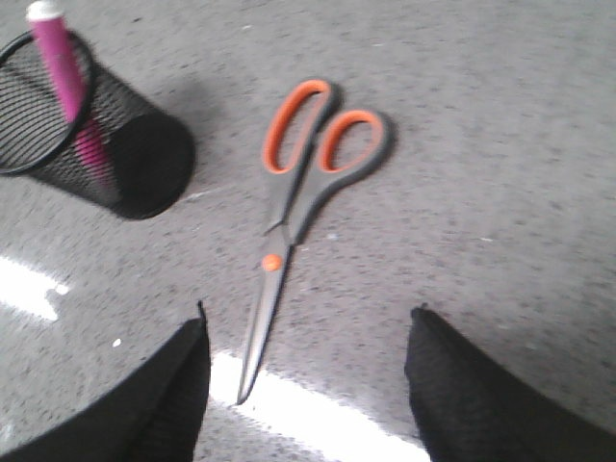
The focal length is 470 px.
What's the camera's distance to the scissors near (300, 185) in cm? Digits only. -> 28
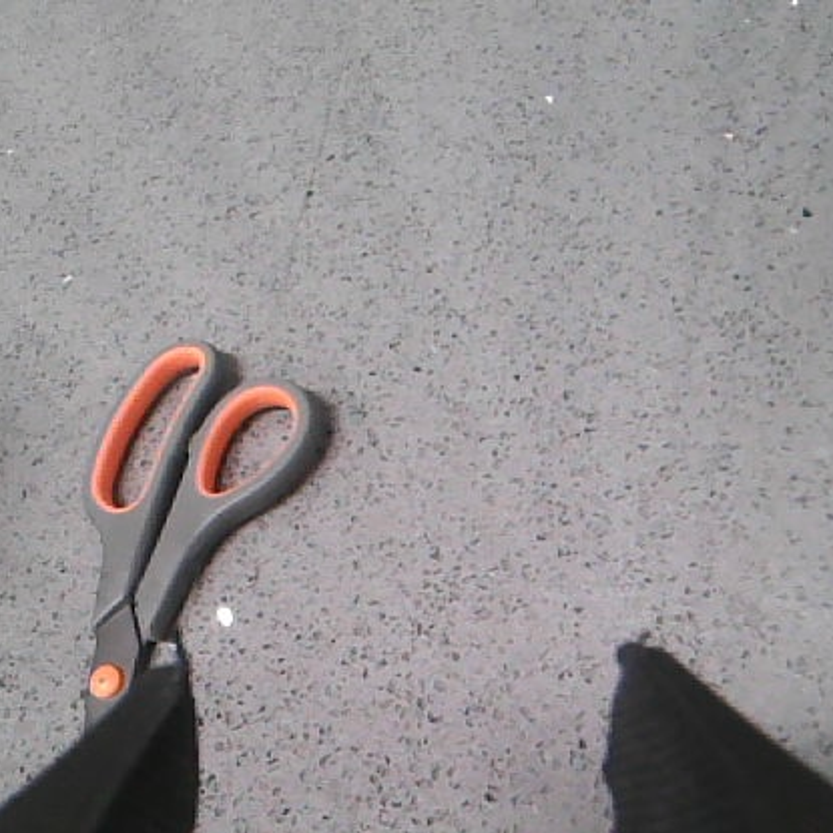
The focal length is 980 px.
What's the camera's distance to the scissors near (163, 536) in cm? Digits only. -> 31
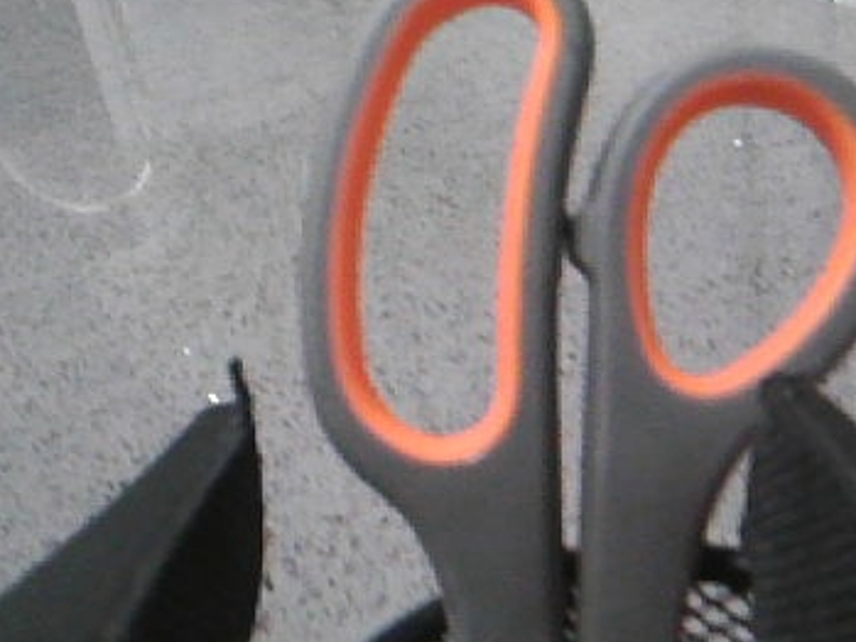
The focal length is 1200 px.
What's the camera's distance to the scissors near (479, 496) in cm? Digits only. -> 14
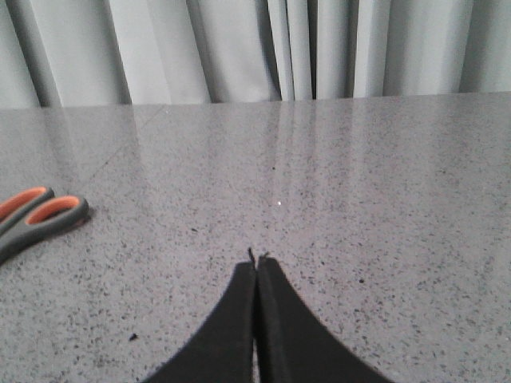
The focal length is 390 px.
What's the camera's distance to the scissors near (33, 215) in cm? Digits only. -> 30
